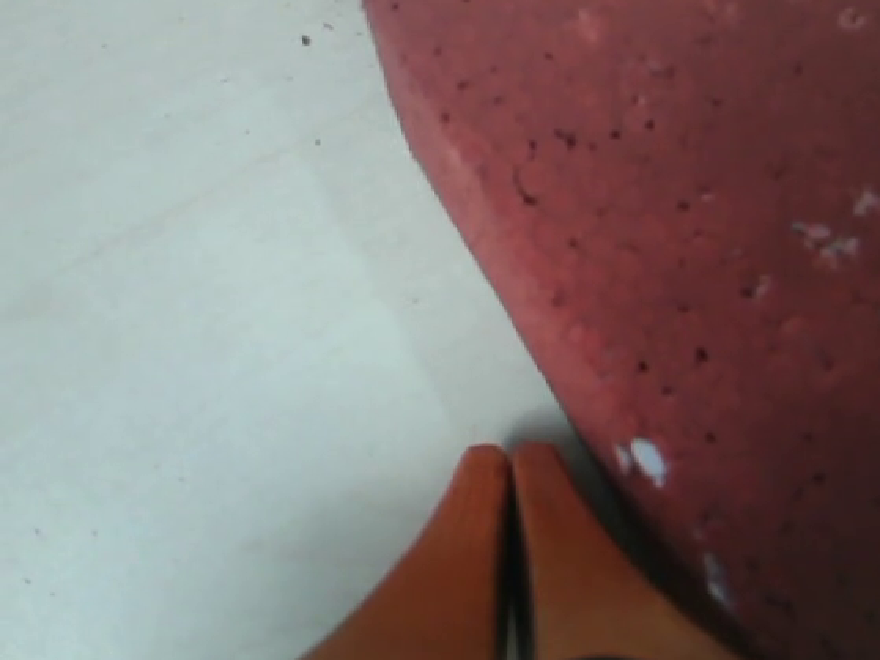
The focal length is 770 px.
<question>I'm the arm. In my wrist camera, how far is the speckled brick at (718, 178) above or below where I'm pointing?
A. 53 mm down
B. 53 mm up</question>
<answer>B. 53 mm up</answer>
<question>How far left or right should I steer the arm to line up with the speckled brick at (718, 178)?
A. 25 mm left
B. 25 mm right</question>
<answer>B. 25 mm right</answer>
